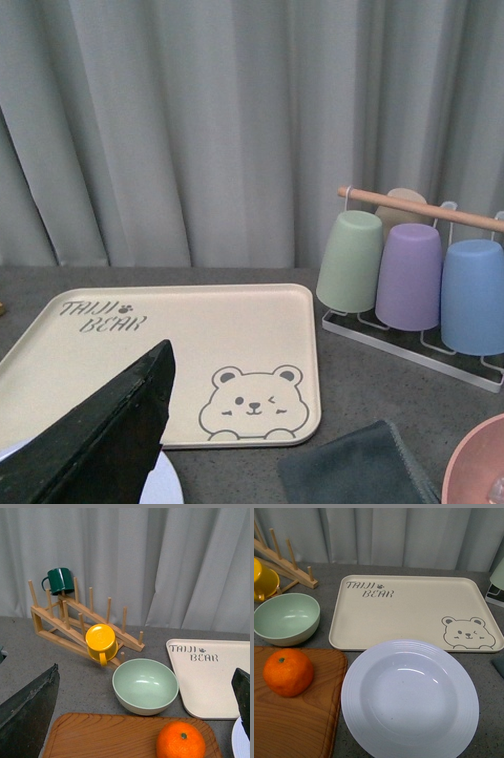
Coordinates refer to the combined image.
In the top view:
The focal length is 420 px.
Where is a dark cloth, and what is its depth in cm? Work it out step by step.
Pixel: (356, 466)
Opposite edges: (278, 461), (417, 461)
Span in the image = 417 − 278 = 139 px
True span ≈ 12.6 cm
Distance from the camera = focal length × true span / span in the image = 420 × 12.6 / 139 = 38.1 cm
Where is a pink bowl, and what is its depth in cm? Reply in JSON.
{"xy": [497, 462], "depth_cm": 32.7}
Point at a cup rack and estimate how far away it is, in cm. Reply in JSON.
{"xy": [417, 354], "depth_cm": 50.2}
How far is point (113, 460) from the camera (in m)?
0.074
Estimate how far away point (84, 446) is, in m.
0.066
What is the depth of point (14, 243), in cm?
69.3
